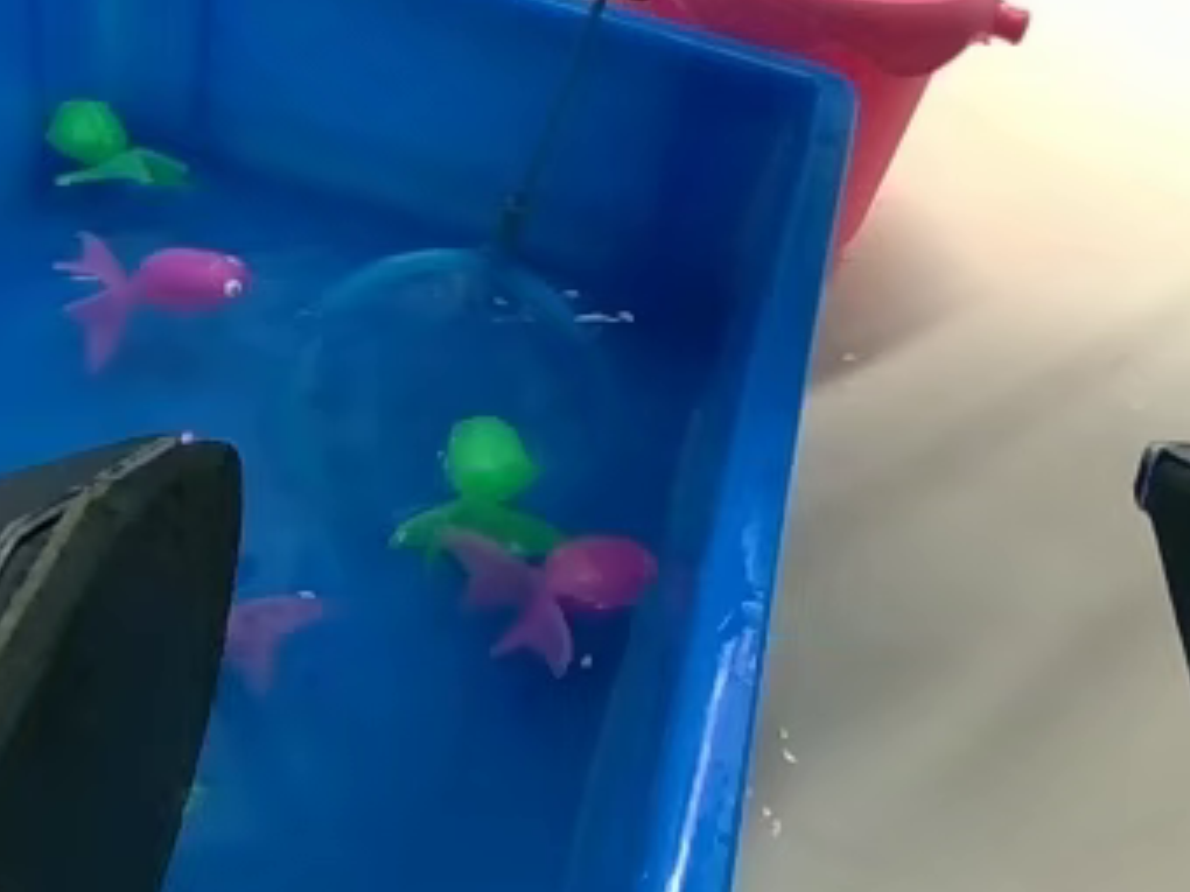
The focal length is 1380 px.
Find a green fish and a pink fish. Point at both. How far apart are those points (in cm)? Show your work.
Green fish: pixel (491, 463), depth ≈ 26.9 cm
Pink fish: pixel (187, 278), depth ≈ 30.4 cm
Gap across the image ≈ 8.1 cm
Depth gap = 30.4 - 26.9 = 3.5 cm
Straight-line distance = sqrt(gap across the image^2 + depth gap^2) = sqrt(8.1^2 + 3.5^2) = 8.8 cm
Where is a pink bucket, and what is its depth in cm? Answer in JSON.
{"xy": [824, 5], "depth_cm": 33.2}
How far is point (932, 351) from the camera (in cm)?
40.4
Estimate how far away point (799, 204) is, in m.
0.277
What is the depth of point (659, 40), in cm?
31.3
